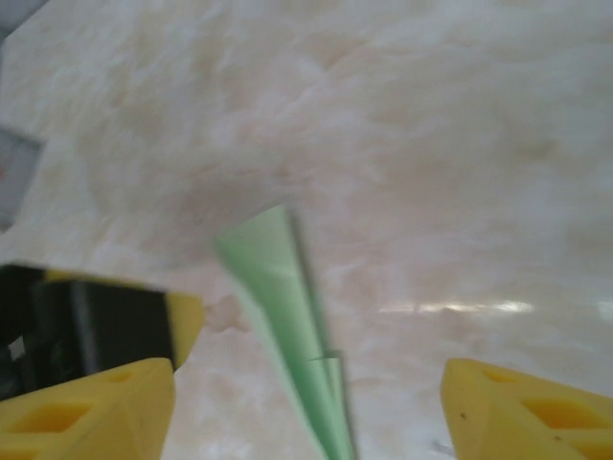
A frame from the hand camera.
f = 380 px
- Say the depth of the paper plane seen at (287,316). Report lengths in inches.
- 9.4 inches
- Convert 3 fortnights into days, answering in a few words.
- 42 days
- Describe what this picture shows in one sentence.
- A gripper with yellow fingers is above a glossy, marble-patterned surface where a folded piece of green paper lies, with a black and yellow object at the left.
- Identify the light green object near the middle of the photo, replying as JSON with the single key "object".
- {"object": "folded piece of paper"}
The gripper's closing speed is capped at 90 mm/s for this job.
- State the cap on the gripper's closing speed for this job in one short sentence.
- The gripper's closing speed is capped at 90 mm/s.
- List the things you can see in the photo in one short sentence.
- I can see a folded green paper, two yellow gripper fingers, a black and yellow object, a grey object at the left edge and a shiny marbled surface.
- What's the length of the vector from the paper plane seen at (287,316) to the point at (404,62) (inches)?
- 6.7 inches
